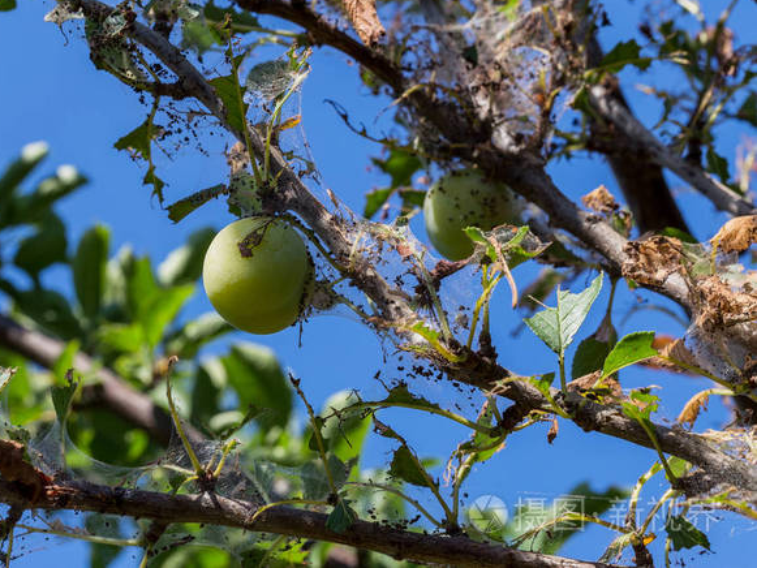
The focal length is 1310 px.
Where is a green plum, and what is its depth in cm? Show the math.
Location: (257, 274)
Edge pixels: (253, 218), (261, 332)
Apparent size = sqrt((261 - 253)**2 + (332 - 218)**2) = 114 px
Real size ~ 4.7 cm
Depth = focal length * real size / apparent size = 1310 * 4.7 / 114 = 54.0 cm
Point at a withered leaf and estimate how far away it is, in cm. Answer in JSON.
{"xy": [12, 463], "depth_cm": 48.2}
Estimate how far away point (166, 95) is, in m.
0.528
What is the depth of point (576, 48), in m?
0.719
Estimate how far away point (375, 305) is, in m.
0.523
